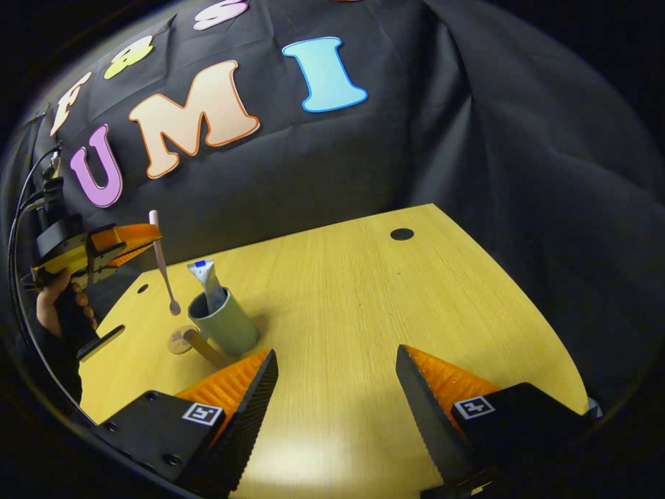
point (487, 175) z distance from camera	62.5 centimetres
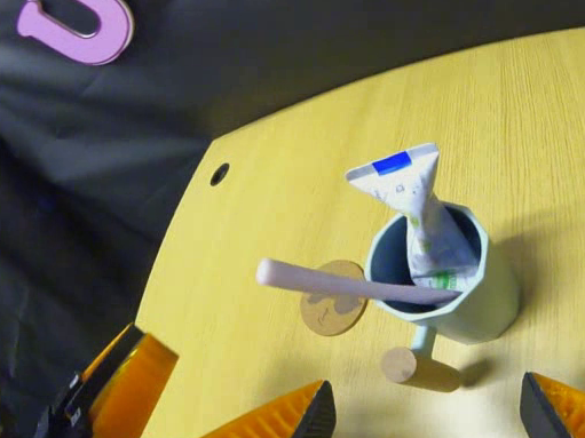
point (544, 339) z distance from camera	19.9 centimetres
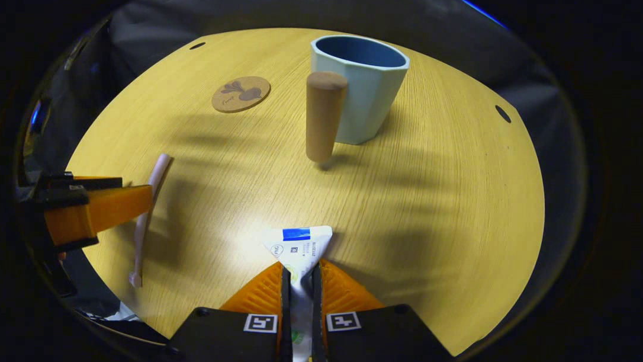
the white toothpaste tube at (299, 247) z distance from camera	12.1 centimetres
